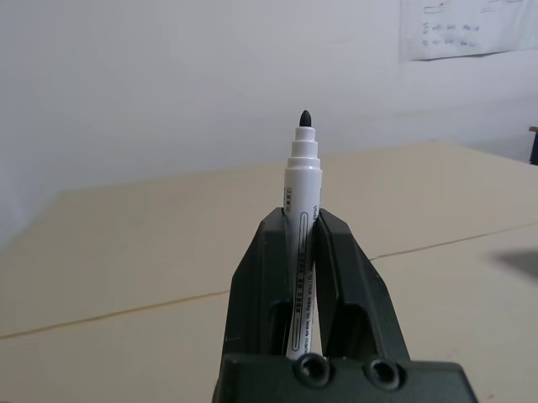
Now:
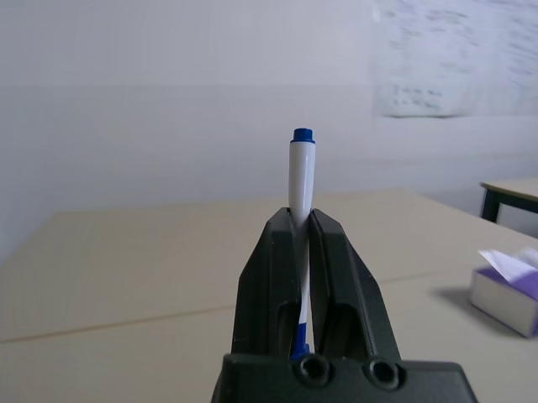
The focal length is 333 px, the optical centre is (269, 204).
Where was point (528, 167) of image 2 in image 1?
out of view
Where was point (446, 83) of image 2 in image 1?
[486, 14]
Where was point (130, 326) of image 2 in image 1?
[125, 316]
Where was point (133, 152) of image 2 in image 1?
[137, 125]
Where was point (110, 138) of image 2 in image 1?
[111, 113]
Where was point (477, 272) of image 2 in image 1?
out of view
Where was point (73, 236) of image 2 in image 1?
[76, 218]
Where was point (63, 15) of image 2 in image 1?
out of view
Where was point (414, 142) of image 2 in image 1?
[447, 88]
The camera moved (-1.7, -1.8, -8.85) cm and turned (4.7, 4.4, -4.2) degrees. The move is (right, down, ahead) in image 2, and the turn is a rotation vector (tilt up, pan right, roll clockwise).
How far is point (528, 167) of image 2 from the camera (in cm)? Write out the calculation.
Same point in image 1: out of view, so can't triangulate
Depth ≈ 158.6 cm
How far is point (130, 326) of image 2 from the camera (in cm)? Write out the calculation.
Same point in image 1: (125, 316)
Lens distortion: small
With the camera's turn undone = (125, 316) rotated by (-4.7, -4.4, 4.2) degrees = (79, 340)
Parallax in x = 79 - 130 = -51 px
Pixels from centre = 79 - 269 = -190 px
Depth = (focal length * move right - pixels from centre * move ahead) / parallax = (333 * (-1.7) - (-190) * (-8.85)) / (-51) = (-566.1 - 1681.5) / (-51) = -2247.6 / (-51) = 44.1 cm
